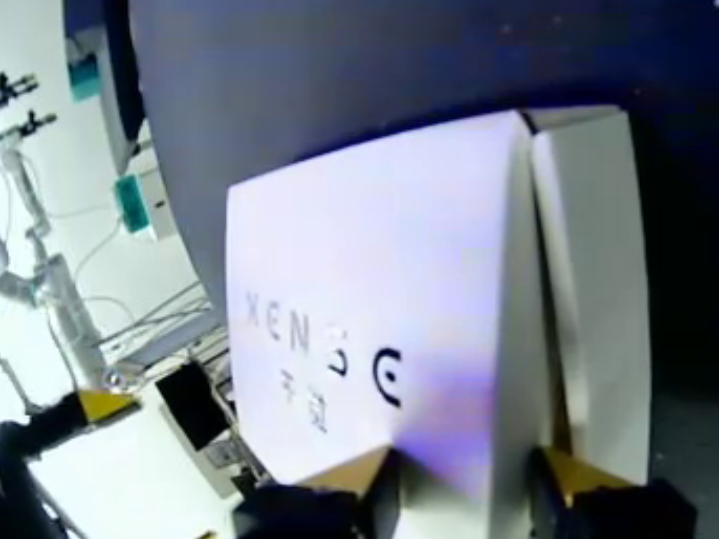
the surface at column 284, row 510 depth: 7.8 cm
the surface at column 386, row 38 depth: 14.8 cm
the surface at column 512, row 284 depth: 8.5 cm
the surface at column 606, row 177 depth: 8.4 cm
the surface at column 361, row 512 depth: 8.0 cm
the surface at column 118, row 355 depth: 187.9 cm
